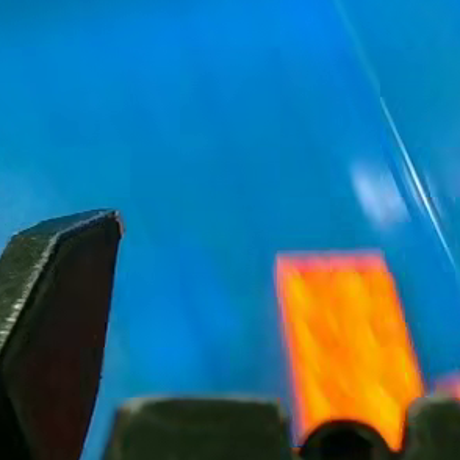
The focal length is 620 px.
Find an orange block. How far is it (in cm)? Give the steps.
Pixel: (354, 370)
Edge pixels: (290, 359), (411, 341)
Apparent size = √((411 − 290)² + (359 − 341)²) = 122 px
Physical size ≈ 3.0 cm
Distance from the camera = focal length × physical size / apparent size = 620 × 3.0 / 122 = 15.2 cm
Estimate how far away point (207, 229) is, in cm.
16.7
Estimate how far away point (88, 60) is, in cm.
18.2
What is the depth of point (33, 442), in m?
0.06
